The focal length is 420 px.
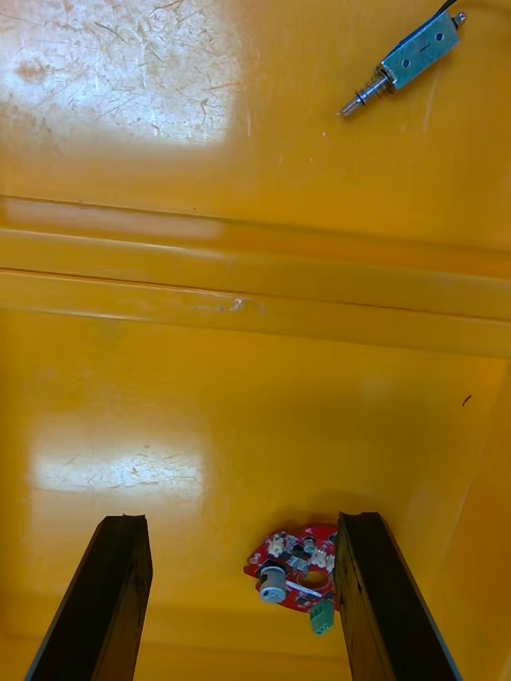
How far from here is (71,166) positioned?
196mm

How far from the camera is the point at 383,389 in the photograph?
234mm

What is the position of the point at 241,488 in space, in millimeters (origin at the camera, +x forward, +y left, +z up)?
(255, 3, -97)

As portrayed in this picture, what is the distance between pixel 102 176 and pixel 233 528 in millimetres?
219

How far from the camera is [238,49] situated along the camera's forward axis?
0.593 feet

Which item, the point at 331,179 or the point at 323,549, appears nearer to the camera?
the point at 331,179

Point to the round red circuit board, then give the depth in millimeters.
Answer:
[293, 563], 261 millimeters

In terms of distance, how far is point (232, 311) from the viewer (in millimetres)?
154

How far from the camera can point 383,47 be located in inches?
7.09

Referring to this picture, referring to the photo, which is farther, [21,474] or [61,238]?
[21,474]

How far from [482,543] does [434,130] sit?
0.23 meters

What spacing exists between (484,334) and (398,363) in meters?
0.07

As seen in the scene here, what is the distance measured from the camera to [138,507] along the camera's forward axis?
10.22 inches

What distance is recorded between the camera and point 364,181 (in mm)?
198

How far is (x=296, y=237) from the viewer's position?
201 mm

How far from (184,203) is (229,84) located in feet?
0.18

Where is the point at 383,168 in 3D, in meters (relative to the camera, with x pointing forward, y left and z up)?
(0.196, -0.065, 0.076)

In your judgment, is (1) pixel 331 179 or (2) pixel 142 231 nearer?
(2) pixel 142 231
